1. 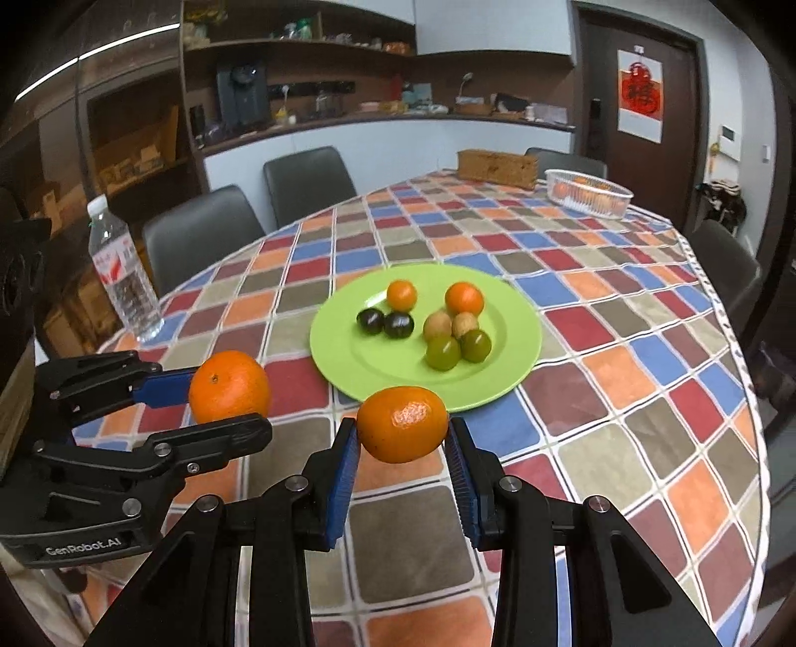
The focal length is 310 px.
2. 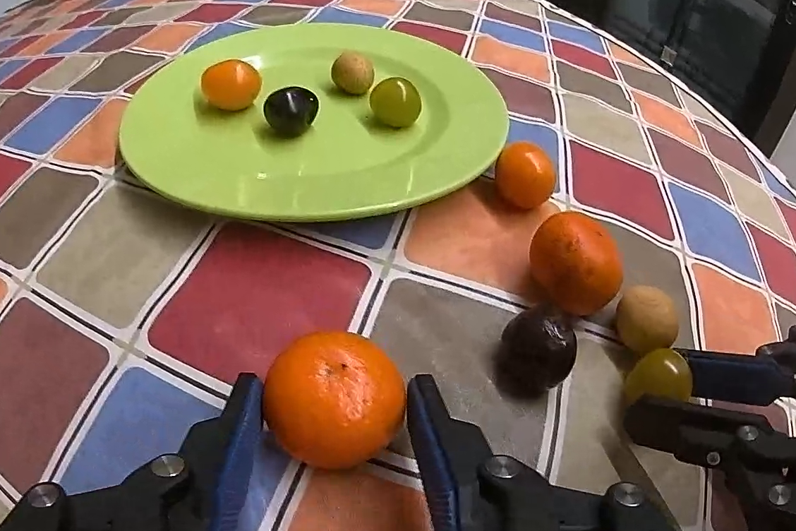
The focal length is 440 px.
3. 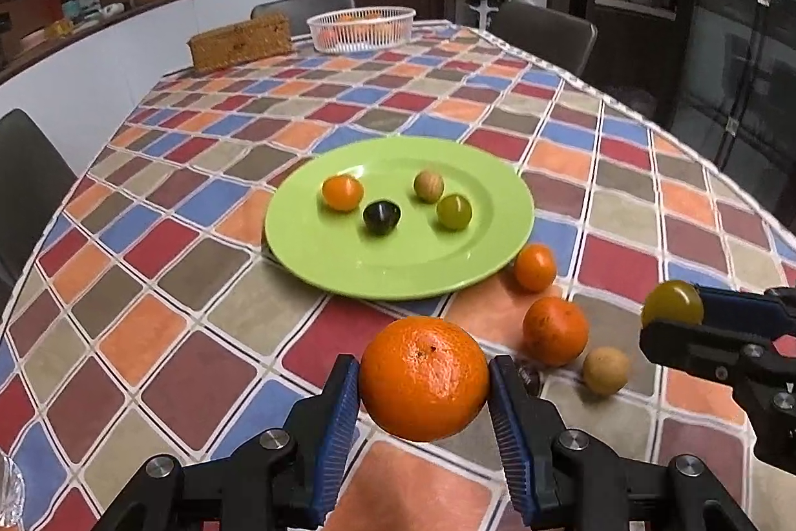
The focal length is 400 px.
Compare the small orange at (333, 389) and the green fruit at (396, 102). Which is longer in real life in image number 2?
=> the small orange
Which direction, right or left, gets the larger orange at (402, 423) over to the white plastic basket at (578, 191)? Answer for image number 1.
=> right
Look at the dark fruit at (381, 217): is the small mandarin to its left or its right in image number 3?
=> right
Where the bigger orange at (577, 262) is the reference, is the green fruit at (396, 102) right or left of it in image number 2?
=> left
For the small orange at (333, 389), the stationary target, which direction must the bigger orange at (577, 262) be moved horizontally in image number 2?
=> left
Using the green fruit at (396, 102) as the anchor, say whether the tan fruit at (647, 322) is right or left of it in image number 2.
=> right
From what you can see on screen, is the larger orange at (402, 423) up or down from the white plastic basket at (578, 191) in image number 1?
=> down
